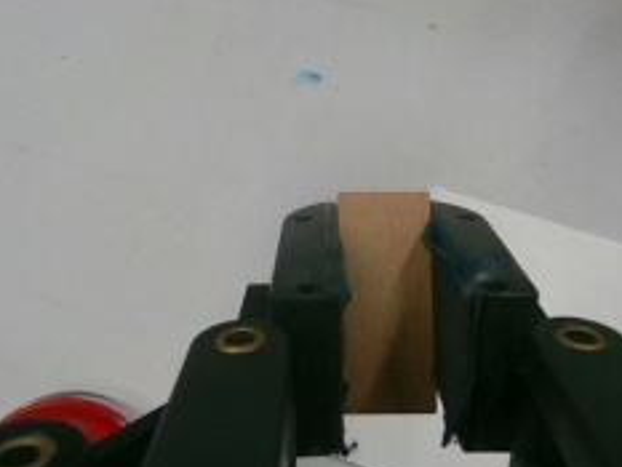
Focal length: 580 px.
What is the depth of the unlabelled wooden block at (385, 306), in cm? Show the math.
True size ≈ 3.8 cm
Opposite edges: (383, 192), (388, 411)
Apparent size = √((388 − 383)² + (411 − 192)²) = 219 px
Depth = focal length × true size ÷ apparent size = 580 × 3.8 ÷ 219 = 10.1 cm
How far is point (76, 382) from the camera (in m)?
0.22
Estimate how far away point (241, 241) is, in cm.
23.5
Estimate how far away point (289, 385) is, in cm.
7.2
